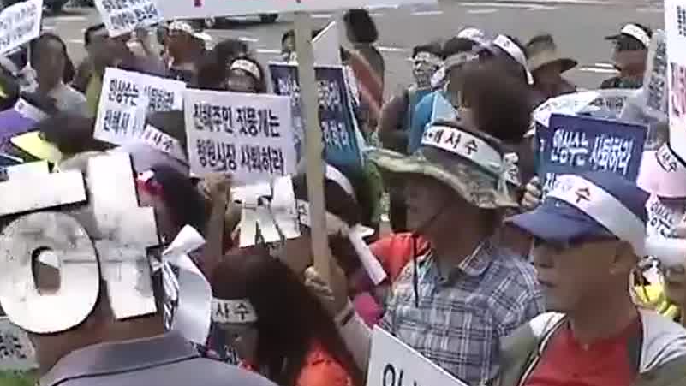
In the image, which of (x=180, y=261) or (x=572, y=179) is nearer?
(x=180, y=261)

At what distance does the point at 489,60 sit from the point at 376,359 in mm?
3749

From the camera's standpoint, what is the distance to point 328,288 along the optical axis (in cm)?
420

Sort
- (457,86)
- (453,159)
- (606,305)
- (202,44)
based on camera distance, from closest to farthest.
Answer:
(606,305)
(453,159)
(457,86)
(202,44)

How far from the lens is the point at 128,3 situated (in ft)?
30.7

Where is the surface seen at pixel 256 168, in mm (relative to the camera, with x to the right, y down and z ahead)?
(-312, -89, 5675)

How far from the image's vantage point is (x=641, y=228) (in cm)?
372

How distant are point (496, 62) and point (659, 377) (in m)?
3.64

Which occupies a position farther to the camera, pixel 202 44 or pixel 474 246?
pixel 202 44

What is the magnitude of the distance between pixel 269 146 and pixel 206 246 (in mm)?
786

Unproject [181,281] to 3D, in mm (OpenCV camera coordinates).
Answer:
(-298, 163, 2897)

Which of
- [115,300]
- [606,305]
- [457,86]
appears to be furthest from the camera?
[457,86]

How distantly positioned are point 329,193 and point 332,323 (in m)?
1.32

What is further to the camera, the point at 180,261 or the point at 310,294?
the point at 310,294

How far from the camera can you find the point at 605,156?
491cm

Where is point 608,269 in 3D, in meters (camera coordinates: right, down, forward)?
(0.61, 0.17, 3.64)

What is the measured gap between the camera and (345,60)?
29.4 feet

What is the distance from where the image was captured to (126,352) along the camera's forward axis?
254 cm

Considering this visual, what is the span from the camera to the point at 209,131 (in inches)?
229

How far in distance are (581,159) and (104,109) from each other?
2.82 meters

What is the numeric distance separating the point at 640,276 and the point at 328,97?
232 centimetres

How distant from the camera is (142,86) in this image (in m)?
6.96

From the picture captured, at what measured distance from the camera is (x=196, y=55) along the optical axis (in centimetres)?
965
